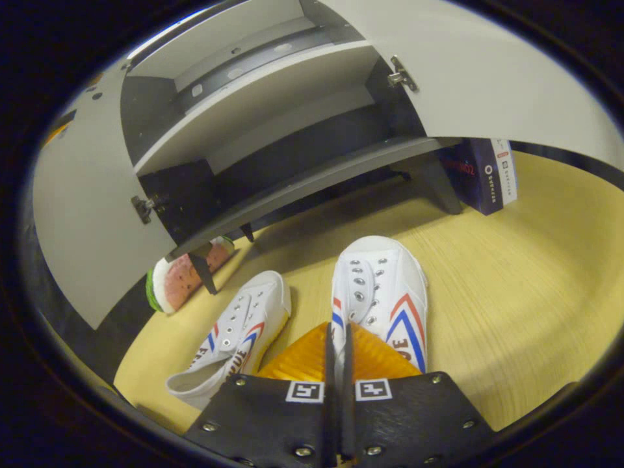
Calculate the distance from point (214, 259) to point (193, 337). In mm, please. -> roughly 248 mm
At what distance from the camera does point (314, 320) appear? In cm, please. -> roughly 20.0 cm
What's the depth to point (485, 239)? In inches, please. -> roughly 6.8 in
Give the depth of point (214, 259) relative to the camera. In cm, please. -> roughly 47.5 cm
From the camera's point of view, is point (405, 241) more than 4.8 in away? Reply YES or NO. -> YES
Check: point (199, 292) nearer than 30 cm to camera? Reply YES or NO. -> NO
